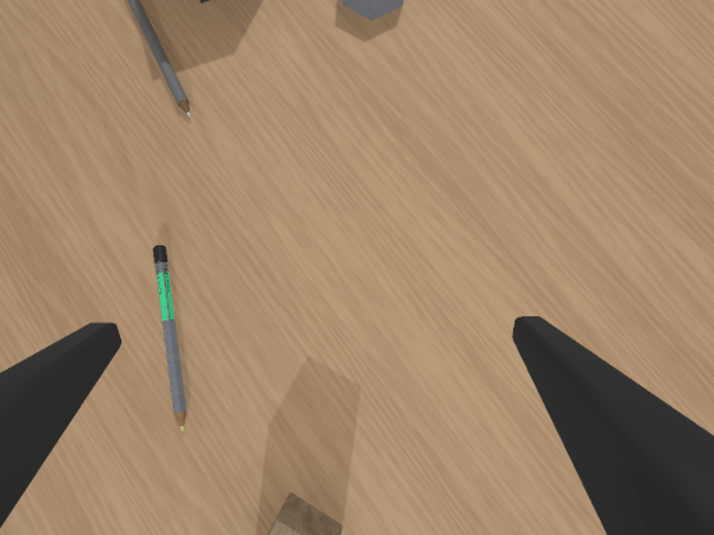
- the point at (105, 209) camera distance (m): 0.254
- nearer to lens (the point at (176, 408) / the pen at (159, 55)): point at (176, 408)
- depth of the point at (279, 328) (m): 0.238
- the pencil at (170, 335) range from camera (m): 0.233
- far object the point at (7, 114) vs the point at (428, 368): point at (7, 114)
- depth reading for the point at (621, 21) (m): 0.257
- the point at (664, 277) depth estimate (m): 0.232
